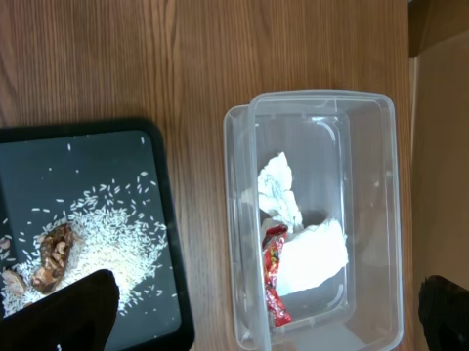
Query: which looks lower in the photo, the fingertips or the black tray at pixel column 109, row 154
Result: the fingertips
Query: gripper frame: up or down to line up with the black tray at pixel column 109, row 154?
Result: down
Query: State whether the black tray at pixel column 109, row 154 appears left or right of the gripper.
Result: left
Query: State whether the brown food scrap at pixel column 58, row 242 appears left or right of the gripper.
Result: left
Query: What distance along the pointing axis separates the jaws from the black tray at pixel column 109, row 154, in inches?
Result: 10.1 in
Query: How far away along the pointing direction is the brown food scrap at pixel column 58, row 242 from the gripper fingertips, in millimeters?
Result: 186 mm
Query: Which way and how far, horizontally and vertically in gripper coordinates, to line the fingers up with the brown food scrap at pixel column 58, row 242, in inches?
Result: left: 8.5 in, down: 5.1 in
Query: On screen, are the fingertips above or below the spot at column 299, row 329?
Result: above
